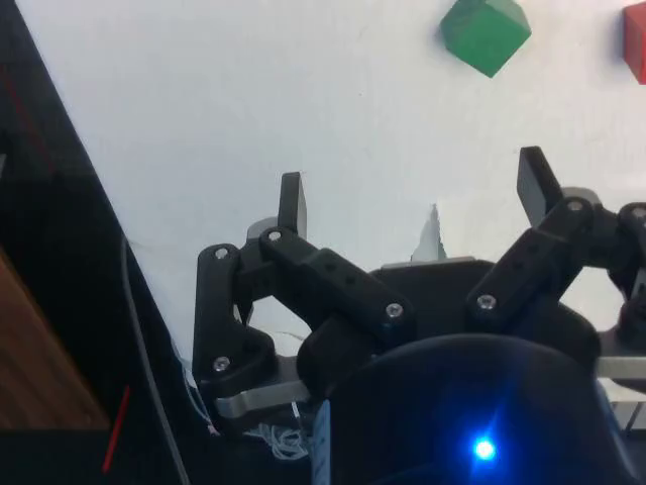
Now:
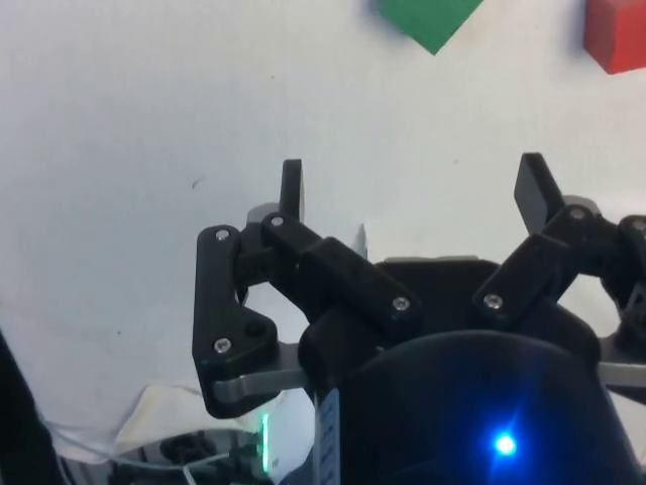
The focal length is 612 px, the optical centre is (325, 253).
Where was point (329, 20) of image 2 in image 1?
[405, 49]
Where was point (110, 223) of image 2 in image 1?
[233, 208]
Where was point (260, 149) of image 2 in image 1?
[350, 148]
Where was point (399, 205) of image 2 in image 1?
[465, 188]
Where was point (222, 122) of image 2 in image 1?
[320, 129]
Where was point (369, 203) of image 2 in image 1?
[440, 187]
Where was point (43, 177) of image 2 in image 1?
[184, 175]
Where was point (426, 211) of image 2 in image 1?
[489, 192]
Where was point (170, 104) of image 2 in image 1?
[279, 118]
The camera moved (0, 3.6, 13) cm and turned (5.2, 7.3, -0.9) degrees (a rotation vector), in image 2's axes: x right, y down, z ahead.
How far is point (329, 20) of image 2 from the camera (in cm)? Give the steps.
Same point in image 1: (405, 49)
Lens distortion: small
Corrected for the turn = (405, 49) rotated by (-5.2, -7.3, 0.9) degrees = (328, 111)
Parallax in y = 111 - 20 = 91 px
Pixels from centre = 111 - 253 = -142 px
Depth = (focal length × move down - pixels from centre × move ahead) / parallax = (612 × 3.6 - (-142) × 13) / 91 = (2203.2 - (-1846)) / 91 = 4049.2 / 91 = 44.5 cm
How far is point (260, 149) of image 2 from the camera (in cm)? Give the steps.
Same point in image 1: (350, 148)
Lens distortion: small
Corrected for the turn = (350, 148) rotated by (-5.2, -7.3, 0.9) degrees = (273, 204)
Parallax in y = 204 - 149 = 55 px
Pixels from centre = 204 - 253 = -49 px
Depth = (focal length × move down - pixels from centre × move ahead) / parallax = (612 × 3.6 - (-49) × 13) / 55 = (2203.2 - (-637)) / 55 = 2840.2 / 55 = 51.6 cm
